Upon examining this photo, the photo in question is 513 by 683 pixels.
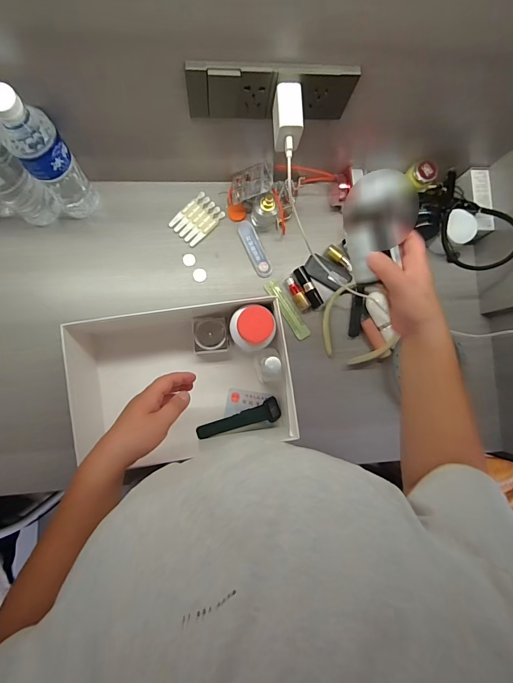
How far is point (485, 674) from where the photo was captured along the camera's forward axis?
0.185 m

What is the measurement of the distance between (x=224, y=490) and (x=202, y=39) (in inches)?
20.91

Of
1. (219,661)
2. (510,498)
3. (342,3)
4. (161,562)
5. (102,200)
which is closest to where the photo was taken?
(219,661)

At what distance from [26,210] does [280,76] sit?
1.350 ft

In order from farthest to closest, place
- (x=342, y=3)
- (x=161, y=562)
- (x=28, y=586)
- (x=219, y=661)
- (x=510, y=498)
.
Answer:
1. (x=510, y=498)
2. (x=342, y=3)
3. (x=28, y=586)
4. (x=161, y=562)
5. (x=219, y=661)

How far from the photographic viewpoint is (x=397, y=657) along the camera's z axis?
0.625ft

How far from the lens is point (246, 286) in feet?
2.027

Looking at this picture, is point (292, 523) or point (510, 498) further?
point (510, 498)

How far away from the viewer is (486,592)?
0.224 m

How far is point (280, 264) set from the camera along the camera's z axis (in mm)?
630

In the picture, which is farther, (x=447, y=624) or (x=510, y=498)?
(x=510, y=498)

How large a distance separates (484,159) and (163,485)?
72.4 centimetres

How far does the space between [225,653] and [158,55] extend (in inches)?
24.49

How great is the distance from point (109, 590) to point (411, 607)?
19.6cm

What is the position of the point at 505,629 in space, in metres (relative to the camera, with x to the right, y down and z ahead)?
(0.143, 0.166, 0.203)

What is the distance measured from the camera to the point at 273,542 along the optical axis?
0.256 m

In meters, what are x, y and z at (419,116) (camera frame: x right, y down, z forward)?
(0.274, -0.378, 0.610)

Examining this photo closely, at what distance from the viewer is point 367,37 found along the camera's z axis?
20.38 inches

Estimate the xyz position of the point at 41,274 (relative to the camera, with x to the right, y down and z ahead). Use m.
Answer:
(-0.365, -0.113, 0.612)

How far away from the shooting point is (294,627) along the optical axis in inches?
8.19

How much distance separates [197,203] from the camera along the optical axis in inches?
24.23

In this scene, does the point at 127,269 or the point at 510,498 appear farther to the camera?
the point at 510,498

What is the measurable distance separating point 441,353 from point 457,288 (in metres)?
0.371
